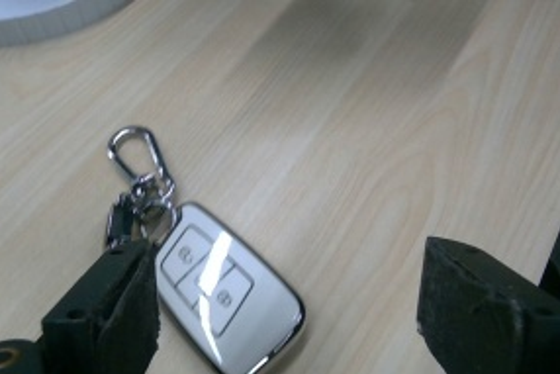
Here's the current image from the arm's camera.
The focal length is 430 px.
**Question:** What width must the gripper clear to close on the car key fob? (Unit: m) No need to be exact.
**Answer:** 0.04 metres.

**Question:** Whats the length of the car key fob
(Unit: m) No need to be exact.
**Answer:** 0.06 metres.

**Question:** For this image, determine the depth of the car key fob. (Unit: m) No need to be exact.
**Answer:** 0.15 metres.

